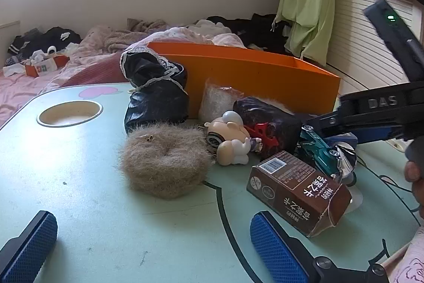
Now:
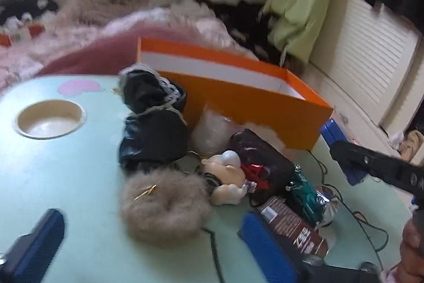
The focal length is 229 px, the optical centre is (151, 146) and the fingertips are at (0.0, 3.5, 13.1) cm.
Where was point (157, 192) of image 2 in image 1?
[155, 140]
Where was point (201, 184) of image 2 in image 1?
[200, 135]
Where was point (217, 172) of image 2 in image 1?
[219, 130]
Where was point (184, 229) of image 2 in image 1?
[180, 167]
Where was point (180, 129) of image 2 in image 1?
[179, 95]
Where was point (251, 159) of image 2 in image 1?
[256, 120]
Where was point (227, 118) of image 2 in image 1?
[228, 87]
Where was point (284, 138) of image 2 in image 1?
[293, 109]
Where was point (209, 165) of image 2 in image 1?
[212, 126]
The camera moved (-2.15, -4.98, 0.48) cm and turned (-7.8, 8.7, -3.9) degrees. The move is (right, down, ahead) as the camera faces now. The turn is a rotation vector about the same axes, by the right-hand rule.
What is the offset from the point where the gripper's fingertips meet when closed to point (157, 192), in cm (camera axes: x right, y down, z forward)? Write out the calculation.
Match in image 1: (155, 140)
Lens distortion: small
Corrected for the turn = (155, 140) rotated by (7.8, -8.7, 3.9) degrees = (121, 107)
Shift in y = 107 − 192 = -85 px
Pixels from centre = 107 − 146 = -39 px
Depth = (focal length × move down − pixels from centre × move ahead) ÷ shift = (229 × (-4.98) − (-39) × 0.48) ÷ (-85) = (-1140.42 − (-18.72)) ÷ (-85) = -1121.7 ÷ (-85) = 13.2 cm
Right of the camera = (x − centre x) × depth ÷ focal length = (157 − 151) × 13.2 ÷ 229 = 0.3 cm
Down from the camera = (y − centre y) × depth ÷ focal length = (192 − 146) × 13.2 ÷ 229 = 2.7 cm
From the fingertips = (right, down, depth) − fingertips = (0.3, 2.7, 13.2) − (0.0, 3.5, 13.1) = (0.3, -0.8, 0.1) cm
Would the fingertips close on that exact spot? yes
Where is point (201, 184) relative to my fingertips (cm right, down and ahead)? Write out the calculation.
Match in image 1: (200, 135)
Lens distortion: small
Corrected for the turn = (200, 135) rotated by (7.8, -8.7, 3.9) degrees = (167, 106)
Shift in y = 106 − 184 = -78 px
Pixels from centre = 106 − 146 = -40 px
Depth = (focal length × move down − pixels from centre × move ahead) ÷ shift = (229 × (-4.98) − (-40) × 0.48) ÷ (-78) = (-1140.42 − (-19.2)) ÷ (-78) = -1121.22 ÷ (-78) = 14.4 cm
Right of the camera = (x − centre x) × depth ÷ focal length = (201 − 151) × 14.4 ÷ 229 = 3.1 cm
Down from the camera = (y − centre y) × depth ÷ focal length = (184 − 146) × 14.4 ÷ 229 = 2.4 cm
From the fingertips = (right, down, depth) − fingertips = (3.1, 2.4, 14.4) − (0.0, 3.5, 13.1) = (3.1, -1.1, 1.3) cm
Would the fingertips close on that exact spot? no
